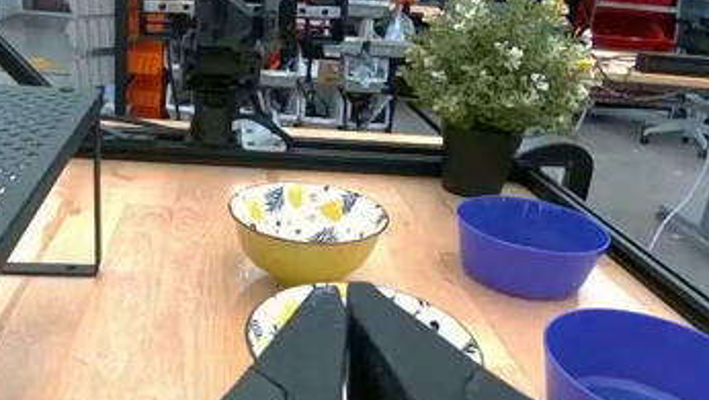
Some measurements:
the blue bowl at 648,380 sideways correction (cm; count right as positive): +22.1
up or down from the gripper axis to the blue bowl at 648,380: down
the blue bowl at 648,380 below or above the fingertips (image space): below
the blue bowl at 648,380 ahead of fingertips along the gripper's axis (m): 0.242
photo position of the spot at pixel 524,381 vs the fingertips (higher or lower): lower
